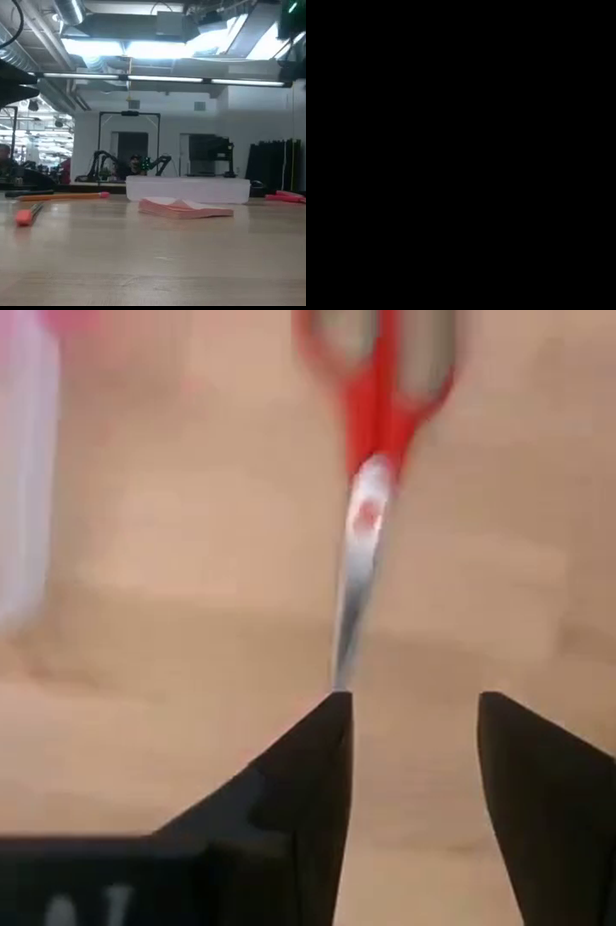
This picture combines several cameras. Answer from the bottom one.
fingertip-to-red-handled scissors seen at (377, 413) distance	15.3 centimetres
